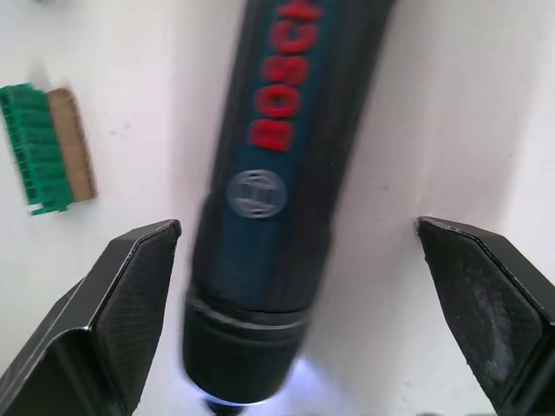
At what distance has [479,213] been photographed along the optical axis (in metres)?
0.097

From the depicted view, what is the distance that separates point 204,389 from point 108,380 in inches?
1.67

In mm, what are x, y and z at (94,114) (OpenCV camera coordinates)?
(-74, -36, 136)

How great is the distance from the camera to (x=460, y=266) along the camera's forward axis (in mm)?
79

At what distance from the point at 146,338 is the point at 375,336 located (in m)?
0.068

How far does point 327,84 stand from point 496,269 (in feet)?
0.172

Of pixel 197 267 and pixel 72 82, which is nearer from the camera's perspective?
pixel 197 267

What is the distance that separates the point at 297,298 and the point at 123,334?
1.70 inches

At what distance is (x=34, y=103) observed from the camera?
0.432 ft

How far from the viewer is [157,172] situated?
12.8 cm

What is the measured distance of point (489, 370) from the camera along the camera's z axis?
69 millimetres

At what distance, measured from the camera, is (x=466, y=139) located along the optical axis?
0.306 feet

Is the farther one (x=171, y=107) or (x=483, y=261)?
(x=171, y=107)

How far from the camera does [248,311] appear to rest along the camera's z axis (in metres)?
0.089

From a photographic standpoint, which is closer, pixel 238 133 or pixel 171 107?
pixel 238 133

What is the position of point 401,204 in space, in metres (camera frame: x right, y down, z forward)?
(0.036, 0.000, 0.100)

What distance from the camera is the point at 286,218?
0.083 m

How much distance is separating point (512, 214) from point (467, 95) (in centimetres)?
3.6

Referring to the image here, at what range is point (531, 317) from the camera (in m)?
0.059

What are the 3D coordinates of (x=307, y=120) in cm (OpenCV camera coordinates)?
(0.7, -1.9, 7.7)
